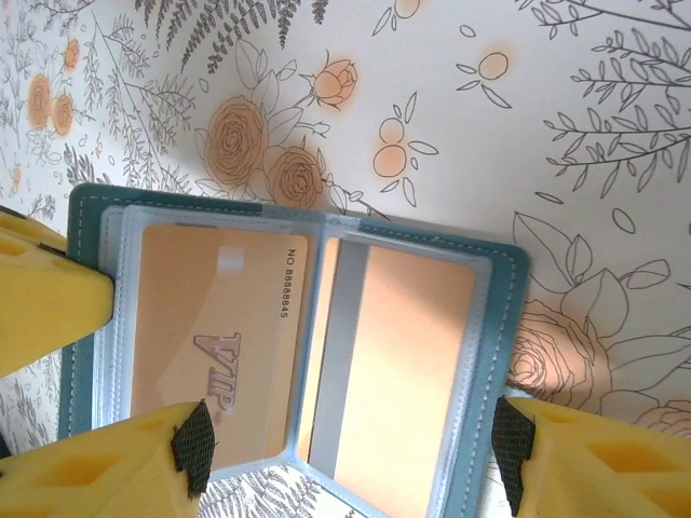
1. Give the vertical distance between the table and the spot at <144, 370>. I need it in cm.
5.6
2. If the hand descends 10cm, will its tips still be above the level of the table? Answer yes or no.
no
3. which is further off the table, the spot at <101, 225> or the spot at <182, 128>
spot at <101, 225>
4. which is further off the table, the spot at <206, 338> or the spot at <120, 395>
spot at <120, 395>
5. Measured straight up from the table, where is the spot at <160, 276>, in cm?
5.4
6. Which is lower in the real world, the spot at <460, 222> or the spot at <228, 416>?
spot at <460, 222>
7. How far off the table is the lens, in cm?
12.8
